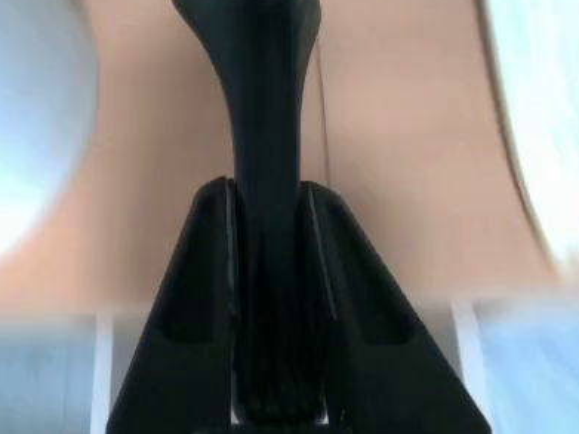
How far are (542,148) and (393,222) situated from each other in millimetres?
65

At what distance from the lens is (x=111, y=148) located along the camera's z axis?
217 millimetres

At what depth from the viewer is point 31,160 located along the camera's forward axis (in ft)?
0.620

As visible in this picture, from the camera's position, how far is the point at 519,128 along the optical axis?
20.3 centimetres

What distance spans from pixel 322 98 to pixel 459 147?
0.202 feet

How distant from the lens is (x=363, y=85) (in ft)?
0.721

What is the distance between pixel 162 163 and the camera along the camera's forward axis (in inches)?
8.41

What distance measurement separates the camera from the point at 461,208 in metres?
0.200

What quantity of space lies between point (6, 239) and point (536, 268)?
8.53 inches

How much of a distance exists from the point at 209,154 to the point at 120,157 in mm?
42

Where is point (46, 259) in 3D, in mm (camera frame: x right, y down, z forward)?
(-107, 19, 202)

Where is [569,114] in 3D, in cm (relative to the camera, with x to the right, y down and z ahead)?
(10.9, -4.1, 20.3)

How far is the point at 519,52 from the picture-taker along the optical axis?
207 millimetres

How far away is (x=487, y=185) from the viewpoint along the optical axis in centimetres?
20.2

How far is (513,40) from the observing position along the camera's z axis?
208 millimetres

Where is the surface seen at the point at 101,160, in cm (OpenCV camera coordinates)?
(-8.8, -2.6, 21.6)

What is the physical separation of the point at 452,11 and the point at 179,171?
0.145 metres

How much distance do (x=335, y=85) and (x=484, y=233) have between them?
8.9 centimetres
